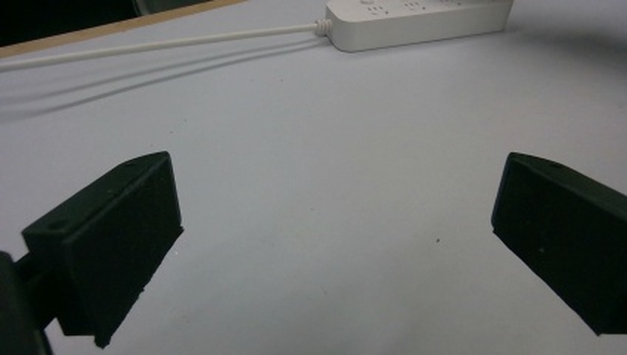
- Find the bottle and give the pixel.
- bottle not found
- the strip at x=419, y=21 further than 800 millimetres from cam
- no
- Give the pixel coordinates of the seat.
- no seat in this image
